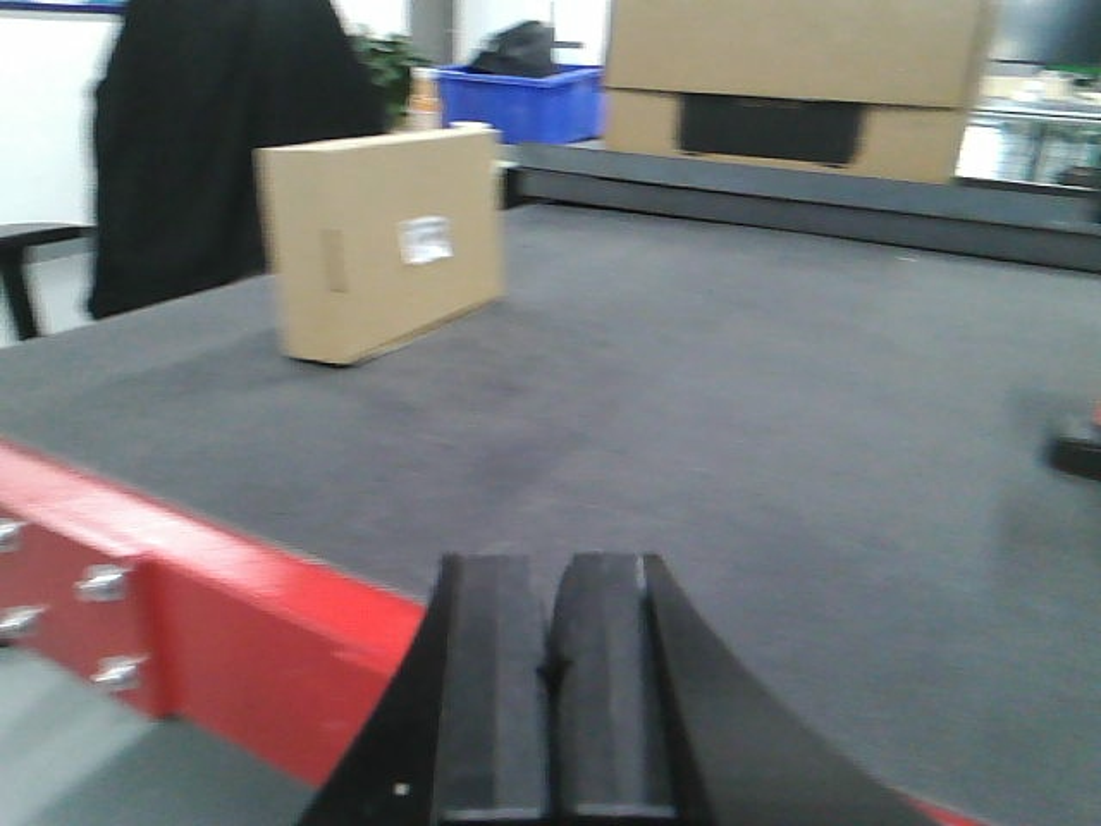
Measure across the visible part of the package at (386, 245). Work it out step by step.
True size: about 15.2 cm
Edges: (375, 137), (397, 344)
Size in the image = sqrt((397 - 375)^2 + (344 - 137)^2) = 208 px
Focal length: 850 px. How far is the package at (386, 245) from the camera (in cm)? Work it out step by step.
Depth = focal length * true size / size in the image = 850 * 15.2 / 208 = 62.1 cm
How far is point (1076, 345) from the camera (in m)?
0.742
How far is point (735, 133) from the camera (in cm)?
113.3
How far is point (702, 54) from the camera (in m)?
1.100
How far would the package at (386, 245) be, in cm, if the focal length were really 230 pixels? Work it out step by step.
Depth = focal length * true size / size in the image = 230 * 15.2 / 208 = 16.8 cm
